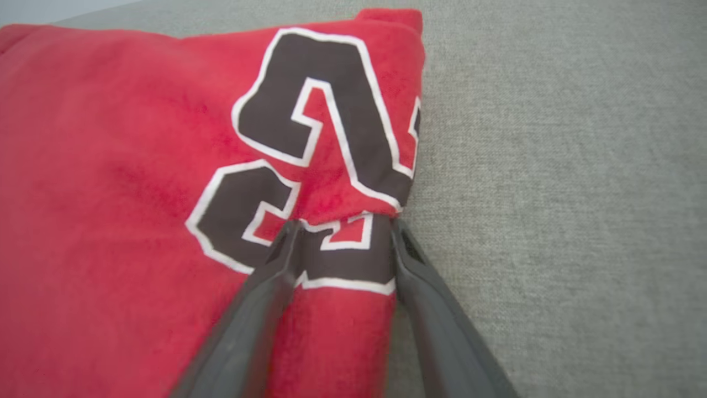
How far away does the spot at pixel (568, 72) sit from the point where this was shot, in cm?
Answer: 11.6
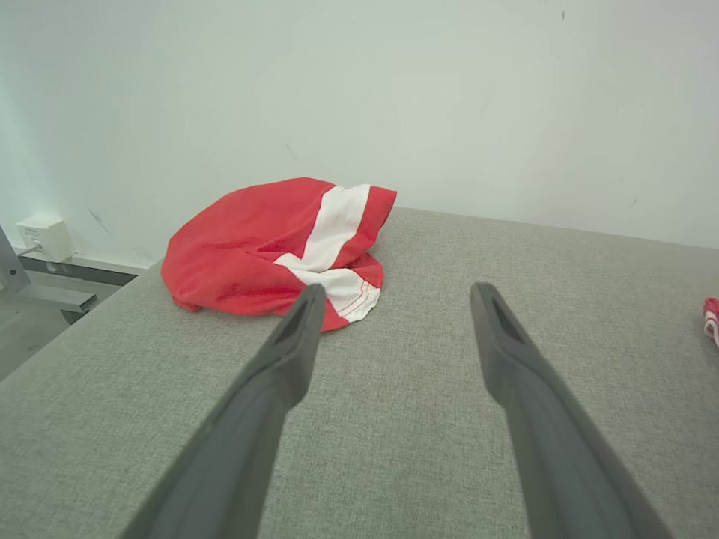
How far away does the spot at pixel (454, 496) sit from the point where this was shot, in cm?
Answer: 17.2
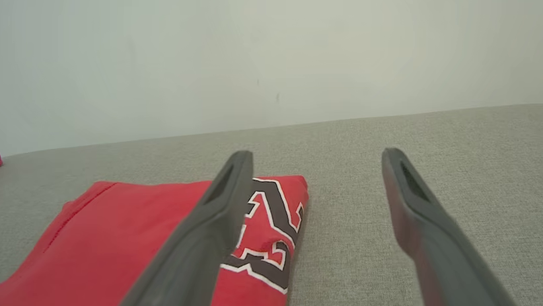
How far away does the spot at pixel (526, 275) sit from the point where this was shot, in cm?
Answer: 19.2
